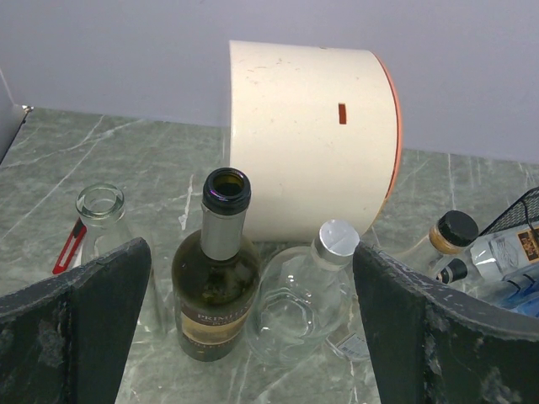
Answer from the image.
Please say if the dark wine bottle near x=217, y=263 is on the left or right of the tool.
left
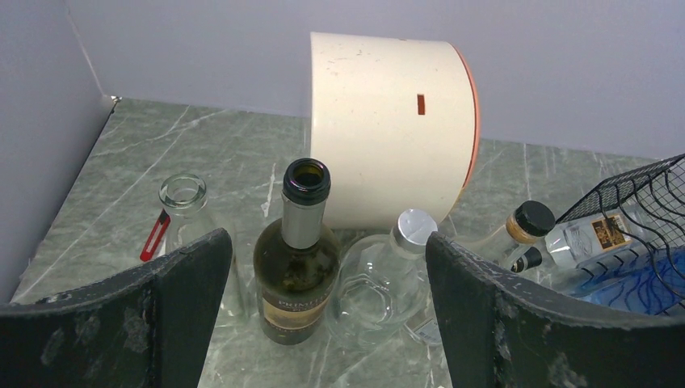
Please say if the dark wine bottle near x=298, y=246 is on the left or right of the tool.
left
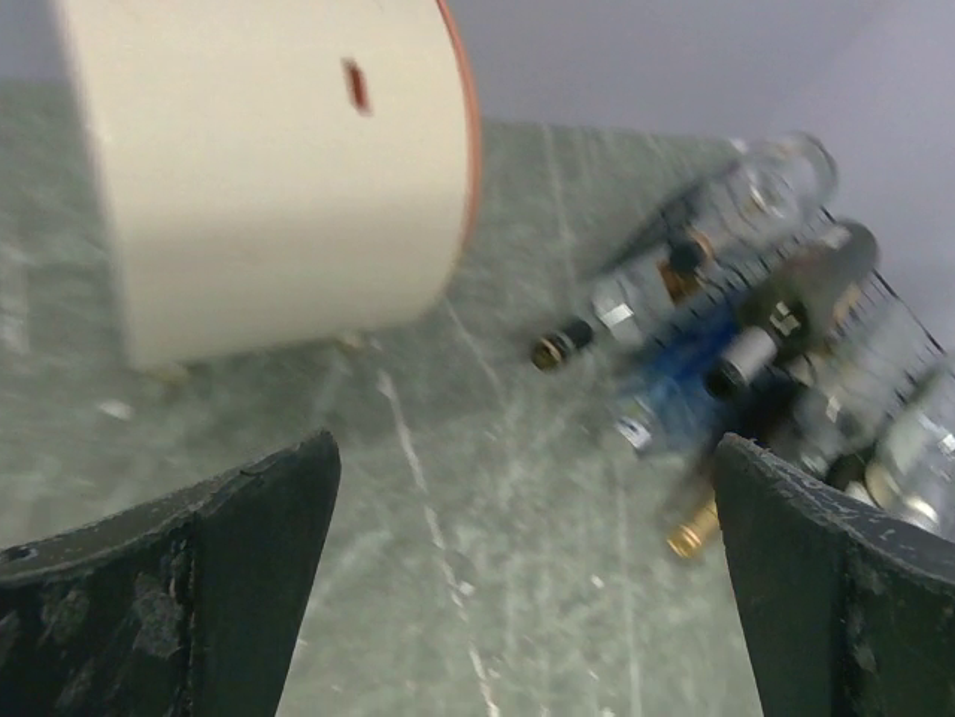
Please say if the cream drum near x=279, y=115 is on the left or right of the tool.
left
